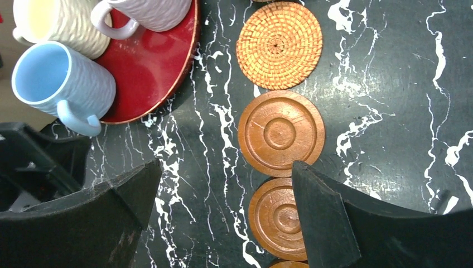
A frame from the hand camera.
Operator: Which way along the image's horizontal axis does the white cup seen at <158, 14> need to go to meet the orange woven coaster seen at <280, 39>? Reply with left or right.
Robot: right
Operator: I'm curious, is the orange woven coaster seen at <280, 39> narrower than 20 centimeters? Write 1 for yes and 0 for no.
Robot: 1
